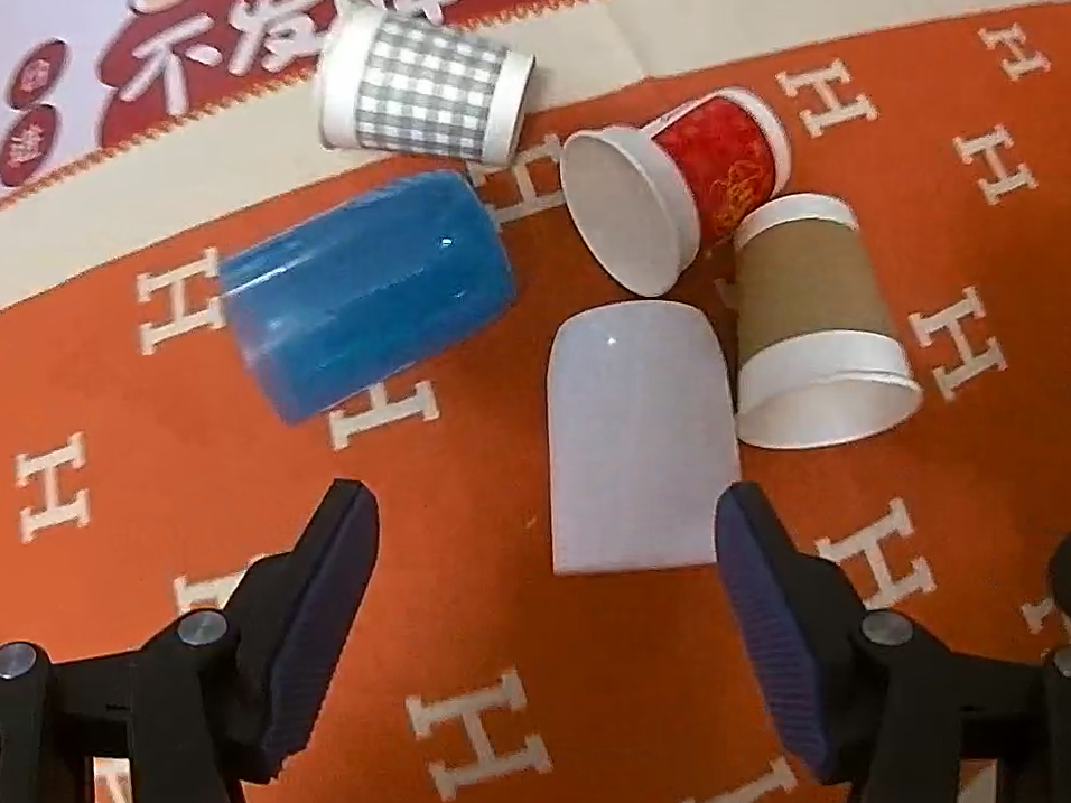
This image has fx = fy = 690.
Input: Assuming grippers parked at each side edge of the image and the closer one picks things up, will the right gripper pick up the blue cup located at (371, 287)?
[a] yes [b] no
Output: [b] no
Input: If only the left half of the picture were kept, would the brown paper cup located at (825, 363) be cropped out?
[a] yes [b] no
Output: [a] yes
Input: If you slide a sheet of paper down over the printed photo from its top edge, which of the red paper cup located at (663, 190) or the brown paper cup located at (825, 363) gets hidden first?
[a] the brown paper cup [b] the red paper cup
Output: [b] the red paper cup
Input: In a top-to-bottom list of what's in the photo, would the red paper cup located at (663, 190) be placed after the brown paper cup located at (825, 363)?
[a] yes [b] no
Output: [b] no
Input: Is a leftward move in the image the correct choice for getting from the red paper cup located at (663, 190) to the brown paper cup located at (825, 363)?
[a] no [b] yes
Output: [a] no
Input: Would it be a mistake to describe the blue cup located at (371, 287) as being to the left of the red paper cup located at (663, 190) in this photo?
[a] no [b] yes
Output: [a] no
